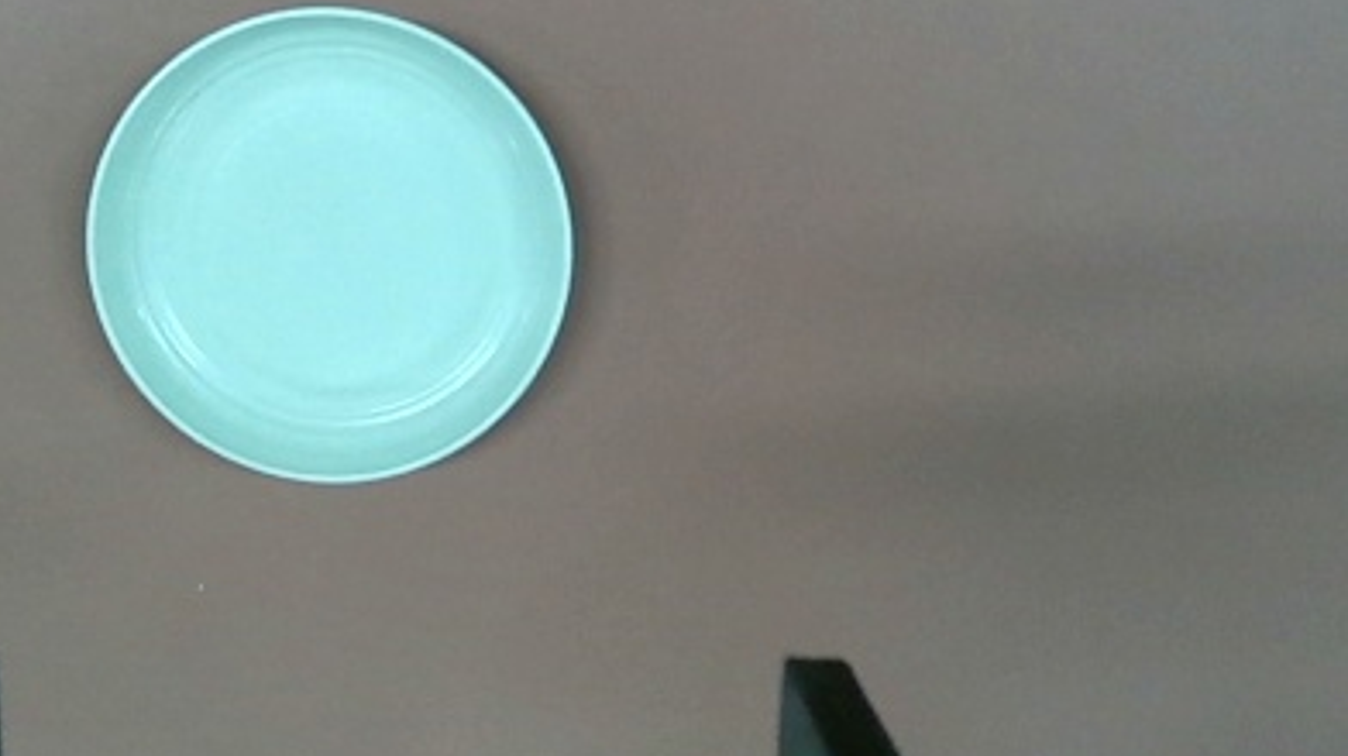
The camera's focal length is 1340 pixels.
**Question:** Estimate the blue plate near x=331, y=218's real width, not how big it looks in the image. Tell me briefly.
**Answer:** The blue plate near x=331, y=218 measures 199 mm across.

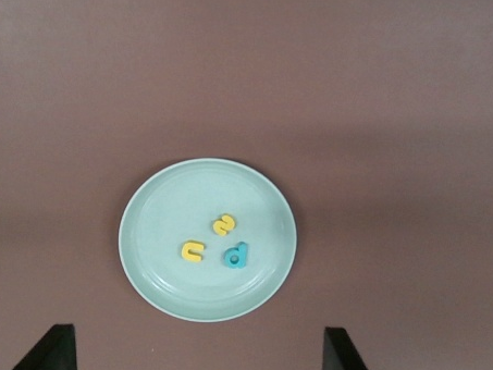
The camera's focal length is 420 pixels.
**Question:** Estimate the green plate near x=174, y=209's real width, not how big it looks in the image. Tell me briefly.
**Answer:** The green plate near x=174, y=209 measures 199 mm across.

